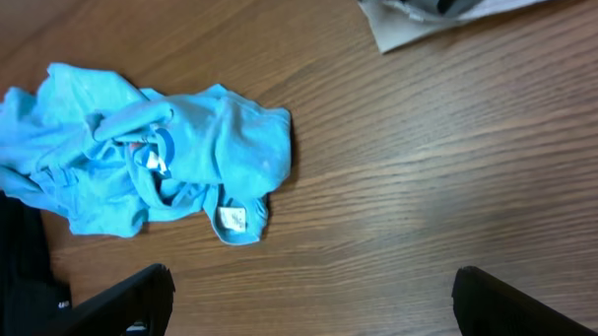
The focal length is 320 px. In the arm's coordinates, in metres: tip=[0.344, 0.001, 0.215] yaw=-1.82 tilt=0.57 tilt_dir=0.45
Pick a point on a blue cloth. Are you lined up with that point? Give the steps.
Blue cloth: at (123, 156)
Spot straight below the gripper: (404, 202)
Error right in the picture ≈ -0.349 m
Error up in the picture ≈ 0.044 m
Picture right, in the arm's axes = (cos(yaw), sin(yaw)) = (cos(-1.82), sin(-1.82)) = (-0.247, -0.969)
Picture up, in the arm's axes = (-sin(yaw), cos(yaw)) = (0.969, -0.247)
Move = error right × picture right + error up × picture up = -0.349 × (-0.247, -0.969) + 0.044 × (0.969, -0.247) = (0.129, 0.327) m
Goal = tip + move = (0.344, 0.001) + (0.129, 0.327) = (0.473, 0.328) m
Length of the move = √(0.129² + 0.327²) = 0.352 m
Lined up (within 0.02 m)? 0.352 ≥ 0.02, so no
